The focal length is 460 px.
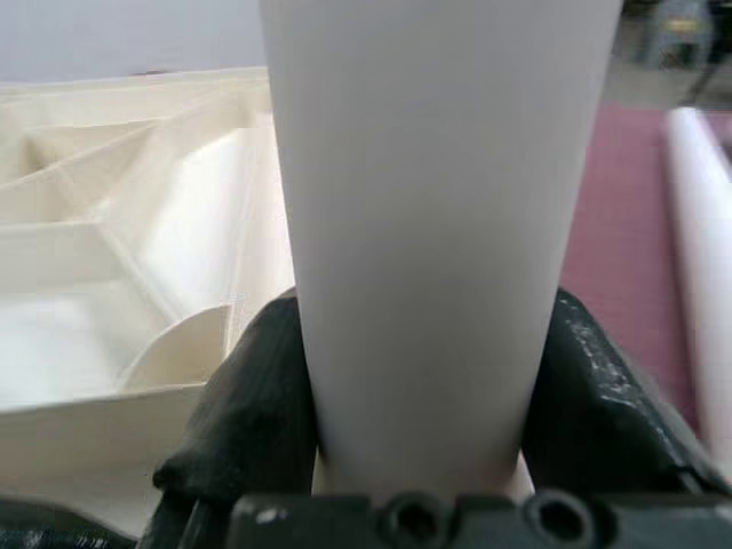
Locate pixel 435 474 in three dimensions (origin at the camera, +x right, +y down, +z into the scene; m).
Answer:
(0.010, 0.031, 0.069)

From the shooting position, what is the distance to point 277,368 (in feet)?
0.208

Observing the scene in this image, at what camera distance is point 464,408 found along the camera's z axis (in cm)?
6.3

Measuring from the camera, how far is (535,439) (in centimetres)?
7.1

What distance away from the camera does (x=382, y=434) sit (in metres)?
0.066

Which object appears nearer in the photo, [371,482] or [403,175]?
[403,175]

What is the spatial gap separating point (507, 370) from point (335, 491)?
0.126 ft

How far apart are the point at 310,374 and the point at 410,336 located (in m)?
0.019

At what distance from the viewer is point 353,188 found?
5.4 centimetres

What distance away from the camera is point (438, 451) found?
0.067m

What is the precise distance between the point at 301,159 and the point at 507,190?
25mm

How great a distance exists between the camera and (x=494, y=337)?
5.8 centimetres

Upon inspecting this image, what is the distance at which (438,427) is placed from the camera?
0.064 metres

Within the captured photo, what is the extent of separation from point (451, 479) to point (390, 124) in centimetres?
5.2

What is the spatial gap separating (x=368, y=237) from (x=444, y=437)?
1.22 inches

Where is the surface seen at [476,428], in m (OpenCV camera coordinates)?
(0.015, 0.022, 0.065)

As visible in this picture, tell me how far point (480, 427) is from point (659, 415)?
0.022m

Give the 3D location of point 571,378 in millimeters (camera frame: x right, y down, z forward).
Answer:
(27, 14, 61)

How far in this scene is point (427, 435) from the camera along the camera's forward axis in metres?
0.065
